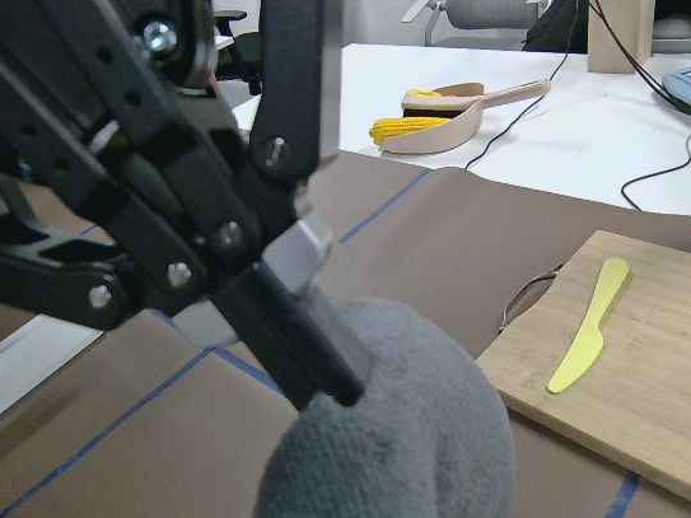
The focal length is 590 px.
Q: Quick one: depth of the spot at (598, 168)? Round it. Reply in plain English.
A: Somewhere near 94 cm.
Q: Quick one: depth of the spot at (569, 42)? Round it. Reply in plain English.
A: Somewhere near 130 cm.
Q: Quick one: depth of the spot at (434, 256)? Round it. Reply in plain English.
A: Somewhere near 67 cm.
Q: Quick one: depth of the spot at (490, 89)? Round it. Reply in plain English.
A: Somewhere near 126 cm.
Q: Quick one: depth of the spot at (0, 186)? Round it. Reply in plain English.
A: Somewhere near 17 cm.
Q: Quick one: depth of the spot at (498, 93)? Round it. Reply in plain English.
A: Somewhere near 108 cm.
